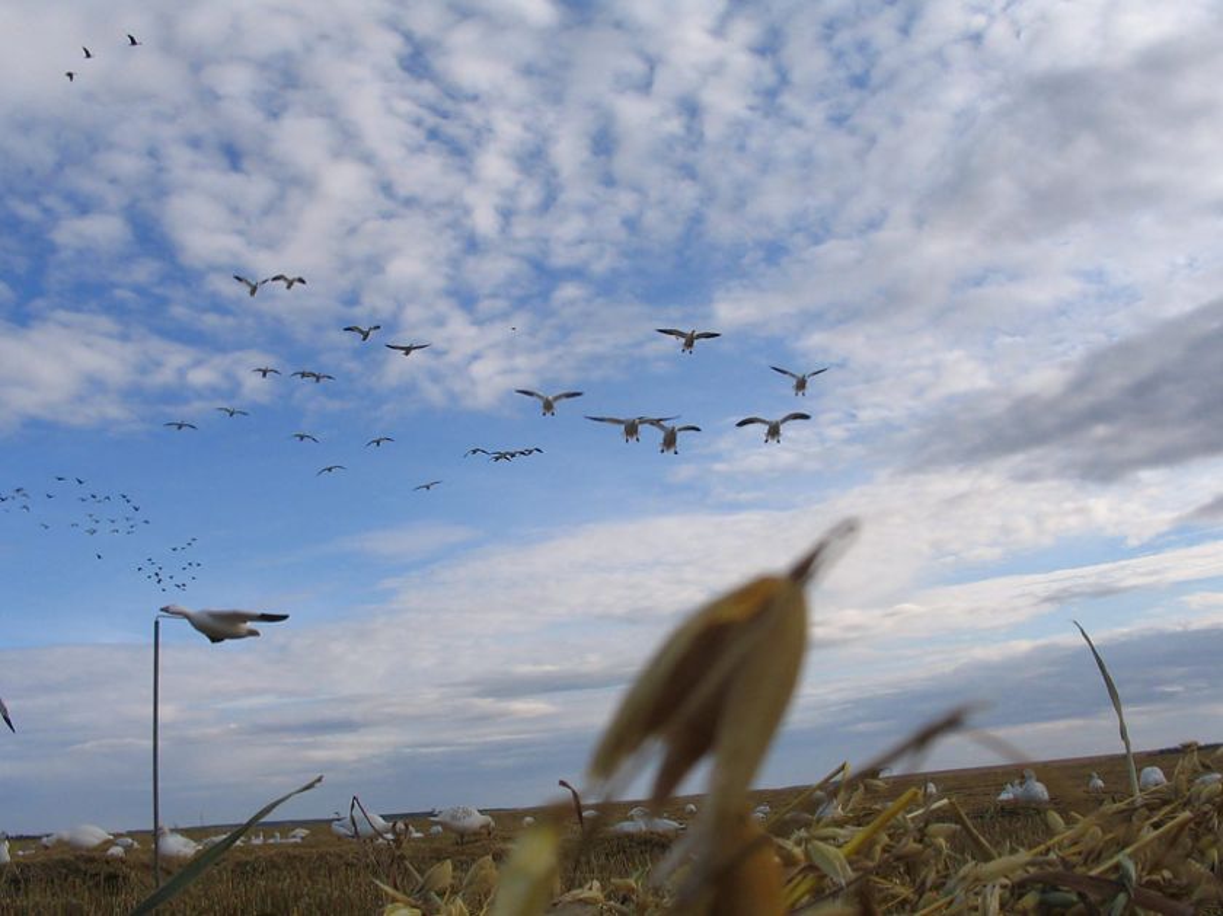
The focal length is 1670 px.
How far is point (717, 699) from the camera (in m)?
0.99
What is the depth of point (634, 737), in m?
0.98
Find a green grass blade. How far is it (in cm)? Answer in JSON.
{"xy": [1117, 708], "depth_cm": 164.5}
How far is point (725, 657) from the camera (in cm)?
98.6
